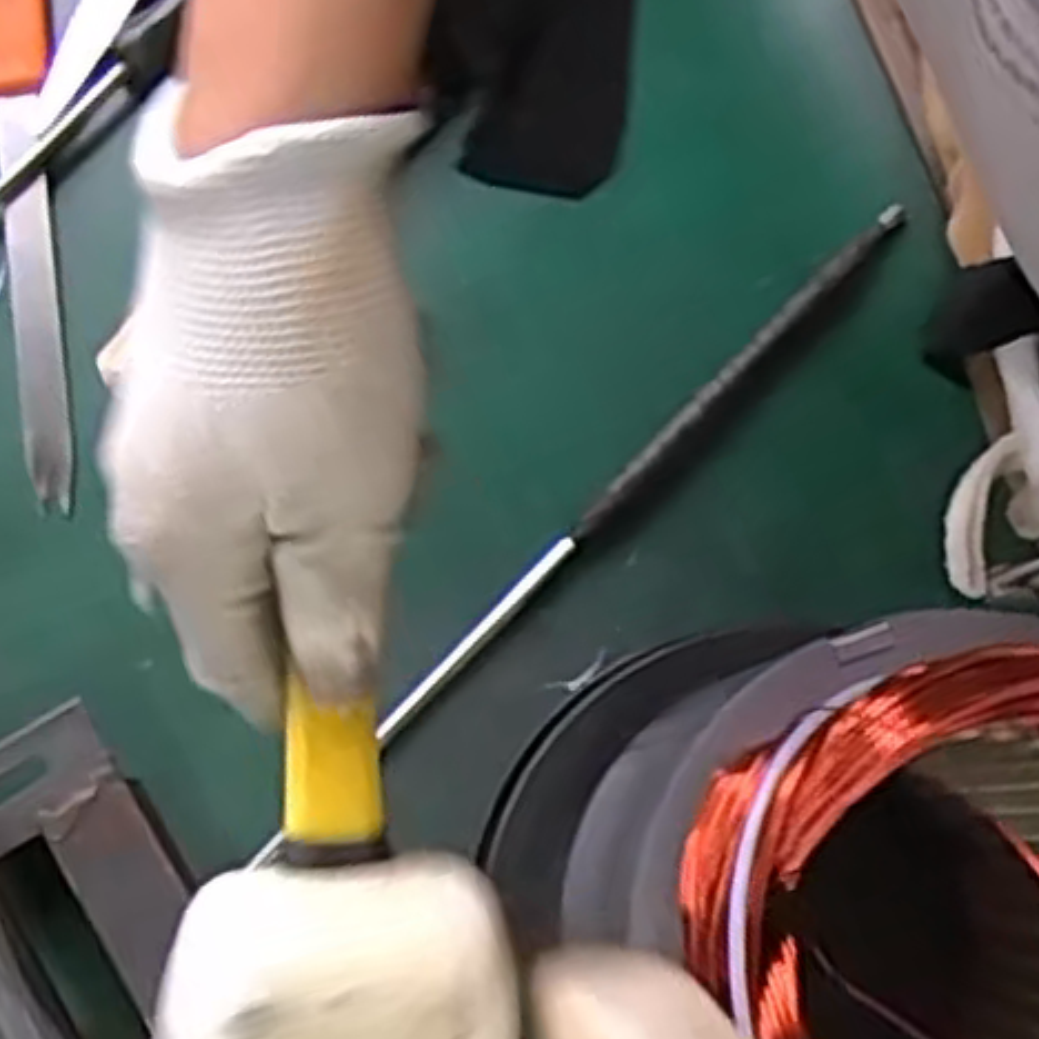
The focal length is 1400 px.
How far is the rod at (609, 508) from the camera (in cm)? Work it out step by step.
Edge pixels: (904, 208), (380, 749)
Physical size ≈ 24.8 cm
Size in pixels = √((904 - 380)² + (749 - 208)²) = 753 px
Distance from the camera = focal length · physical size / size in pixels = 1400 · 24.8 / 753 = 46.1 cm
